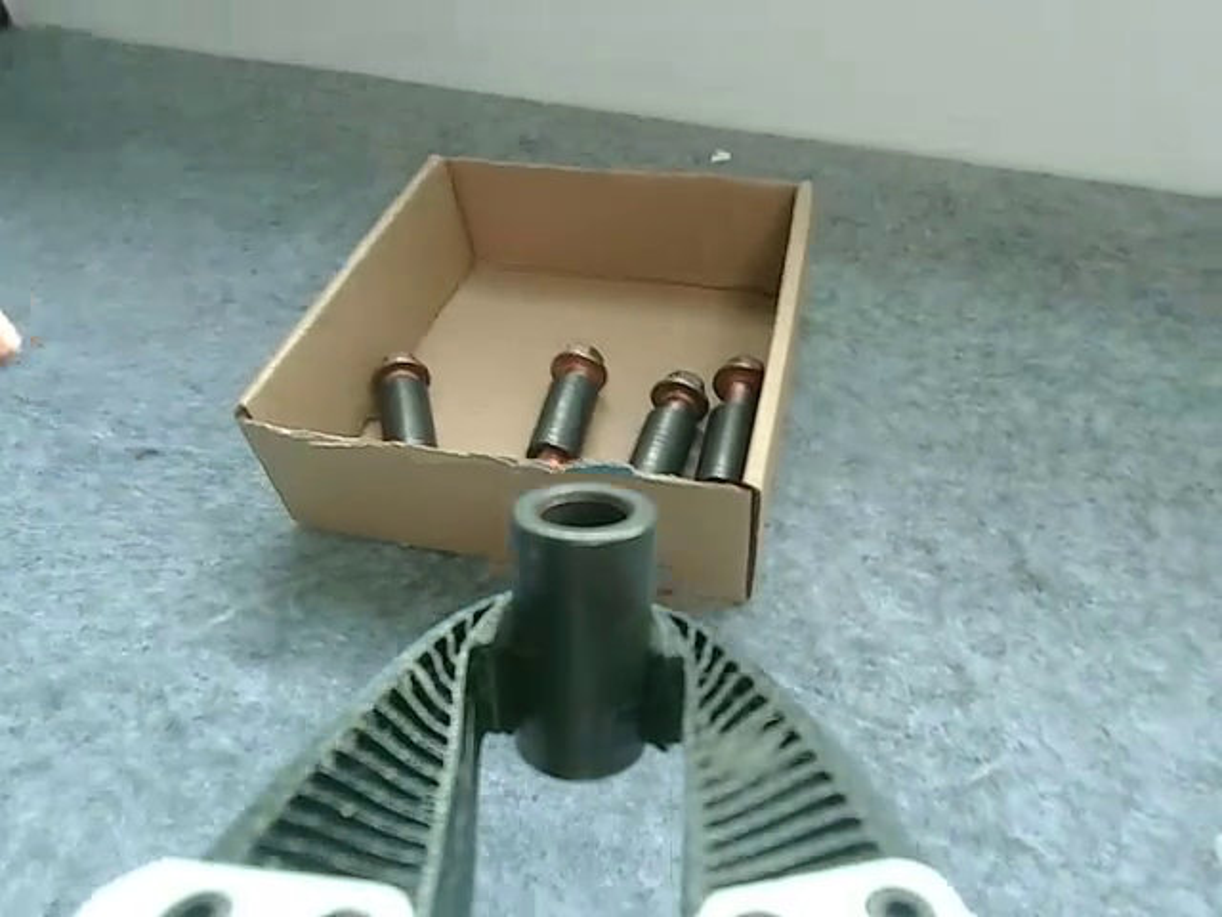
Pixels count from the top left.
teleop here, will the brown cardboard box located at (476, 499) fit between the pads at 0.2 m open? (yes/no) Yes
Can you tell me which is farther away, the upright black cylindrical sleeve located at (583, 595) or the brown cardboard box located at (476, 499)? The brown cardboard box
